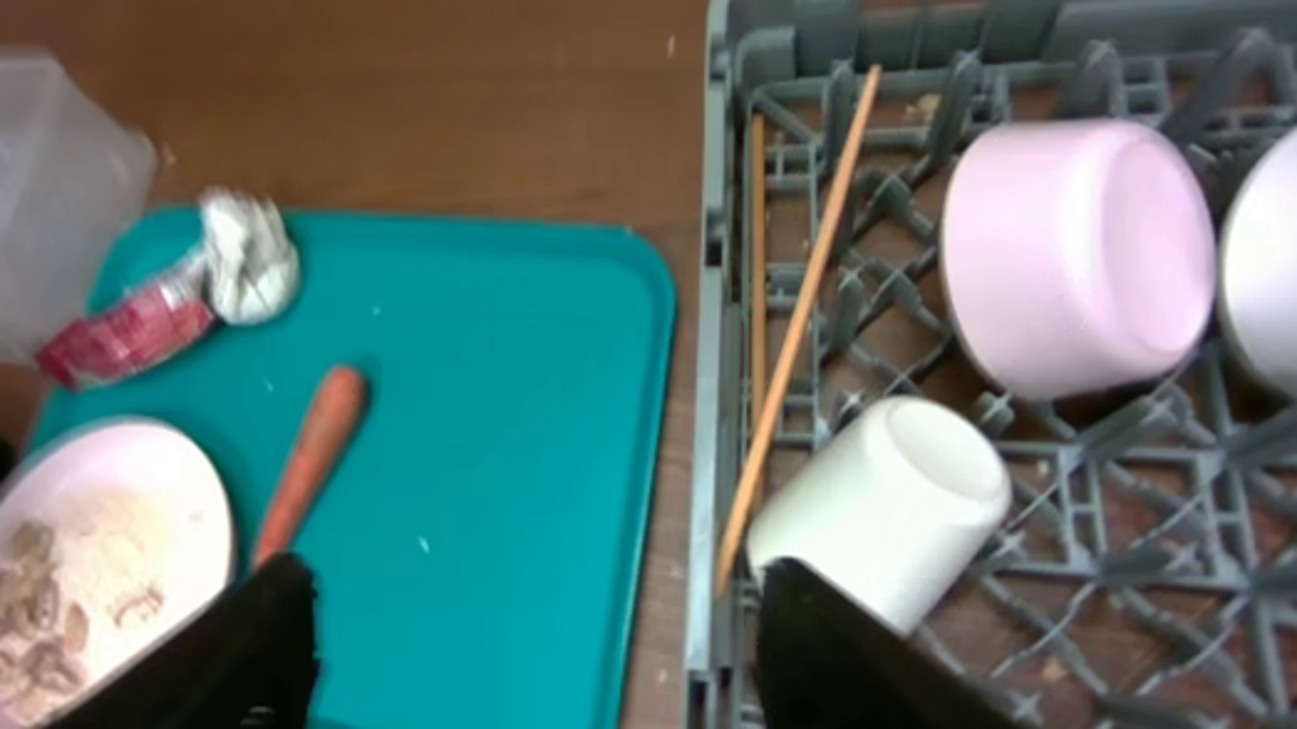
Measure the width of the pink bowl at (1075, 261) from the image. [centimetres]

10.7 centimetres

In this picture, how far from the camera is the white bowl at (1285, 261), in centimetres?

29.0 centimetres

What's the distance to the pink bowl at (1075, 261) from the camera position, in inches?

11.6 inches

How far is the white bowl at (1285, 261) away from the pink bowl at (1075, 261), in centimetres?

7.4 centimetres

